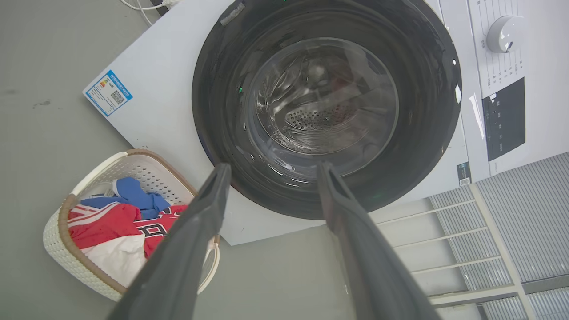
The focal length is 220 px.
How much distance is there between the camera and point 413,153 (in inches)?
16.94

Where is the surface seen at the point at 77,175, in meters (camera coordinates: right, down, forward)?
(-0.438, 0.046, 0.453)

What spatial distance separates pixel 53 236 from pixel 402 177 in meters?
0.623

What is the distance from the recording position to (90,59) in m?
0.576

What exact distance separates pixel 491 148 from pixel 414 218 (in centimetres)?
164.9

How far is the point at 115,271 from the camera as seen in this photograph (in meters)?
0.372

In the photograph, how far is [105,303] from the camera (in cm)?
42.1

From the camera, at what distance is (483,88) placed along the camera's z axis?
0.393 m

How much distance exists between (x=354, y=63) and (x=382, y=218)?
1817 millimetres

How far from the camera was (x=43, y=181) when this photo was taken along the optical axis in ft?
1.319

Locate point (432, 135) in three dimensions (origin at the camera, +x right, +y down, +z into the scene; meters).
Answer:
(0.279, -0.034, 0.399)

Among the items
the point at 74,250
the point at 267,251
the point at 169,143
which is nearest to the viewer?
the point at 74,250

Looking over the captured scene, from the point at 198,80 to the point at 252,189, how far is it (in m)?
0.262

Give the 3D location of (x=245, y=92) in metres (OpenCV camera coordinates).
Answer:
(-0.076, -0.125, 0.447)

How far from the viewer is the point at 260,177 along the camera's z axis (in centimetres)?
50.8

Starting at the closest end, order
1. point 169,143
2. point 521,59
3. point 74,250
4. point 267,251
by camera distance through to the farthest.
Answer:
point 74,250 → point 521,59 → point 169,143 → point 267,251

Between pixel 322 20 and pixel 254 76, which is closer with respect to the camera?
pixel 322 20

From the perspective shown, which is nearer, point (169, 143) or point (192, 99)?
point (192, 99)

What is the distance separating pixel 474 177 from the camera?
19.16 inches

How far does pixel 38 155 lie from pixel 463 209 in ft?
7.581

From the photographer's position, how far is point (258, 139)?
516 millimetres

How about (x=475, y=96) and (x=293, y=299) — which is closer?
(x=475, y=96)

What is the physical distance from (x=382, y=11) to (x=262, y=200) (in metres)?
0.438
